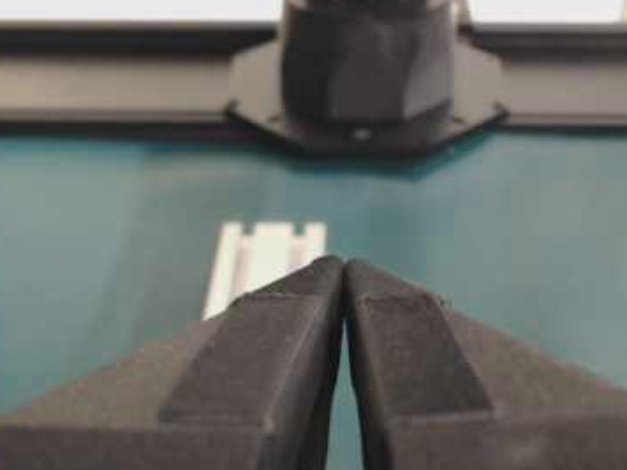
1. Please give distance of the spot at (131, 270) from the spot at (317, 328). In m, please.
That's roughly 0.560 metres.
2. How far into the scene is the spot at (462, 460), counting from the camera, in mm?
It's roughly 91 millimetres from the lens.
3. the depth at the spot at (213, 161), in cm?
Maybe 80.2 centimetres.
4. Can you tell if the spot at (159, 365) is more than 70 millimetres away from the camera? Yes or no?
yes
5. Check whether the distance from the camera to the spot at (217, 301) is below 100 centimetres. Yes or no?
yes
